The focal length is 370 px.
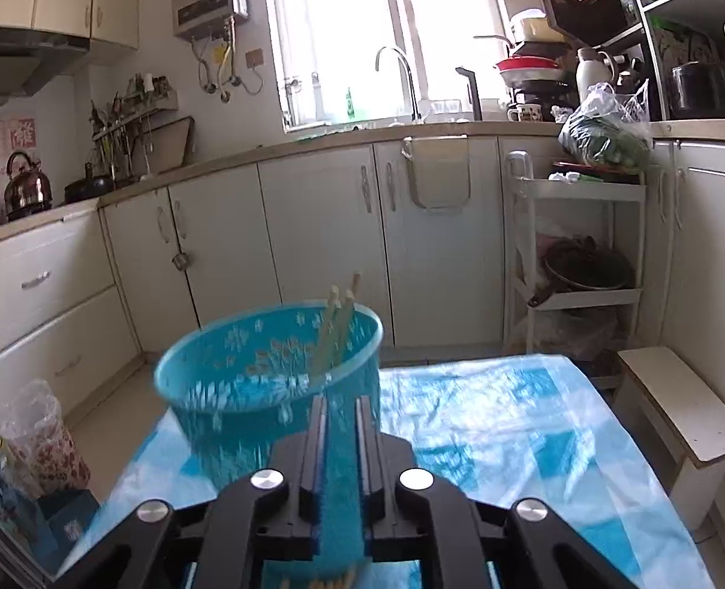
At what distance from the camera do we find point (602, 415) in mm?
315

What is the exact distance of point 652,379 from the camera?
574 mm

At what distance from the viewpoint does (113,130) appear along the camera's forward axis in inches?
57.52

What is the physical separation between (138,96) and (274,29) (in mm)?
764

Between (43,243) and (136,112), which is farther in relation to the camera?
(136,112)

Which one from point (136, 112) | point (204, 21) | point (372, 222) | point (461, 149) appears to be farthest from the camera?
point (136, 112)

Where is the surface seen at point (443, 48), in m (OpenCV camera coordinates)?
(0.384, -1.136, 1.396)

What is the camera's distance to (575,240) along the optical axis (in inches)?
37.88

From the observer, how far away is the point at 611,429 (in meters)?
0.294

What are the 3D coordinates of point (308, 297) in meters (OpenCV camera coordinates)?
(-0.181, 0.008, 1.233)

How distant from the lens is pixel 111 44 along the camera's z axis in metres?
1.237

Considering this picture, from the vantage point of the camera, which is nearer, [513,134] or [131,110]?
[513,134]

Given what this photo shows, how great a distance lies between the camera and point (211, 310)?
1296mm

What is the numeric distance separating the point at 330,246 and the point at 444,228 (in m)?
0.362

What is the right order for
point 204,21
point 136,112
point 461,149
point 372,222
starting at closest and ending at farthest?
point 461,149, point 372,222, point 204,21, point 136,112

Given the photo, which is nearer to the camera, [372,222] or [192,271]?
[372,222]

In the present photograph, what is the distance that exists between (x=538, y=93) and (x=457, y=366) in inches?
47.77

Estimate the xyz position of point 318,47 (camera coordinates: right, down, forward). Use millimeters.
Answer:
(-189, -1182, 1462)

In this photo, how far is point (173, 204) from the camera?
116.9 centimetres

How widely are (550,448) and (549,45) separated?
57.54 inches

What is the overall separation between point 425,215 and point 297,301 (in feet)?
1.680

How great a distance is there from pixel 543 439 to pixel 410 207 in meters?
0.878

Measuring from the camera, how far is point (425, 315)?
1.203m
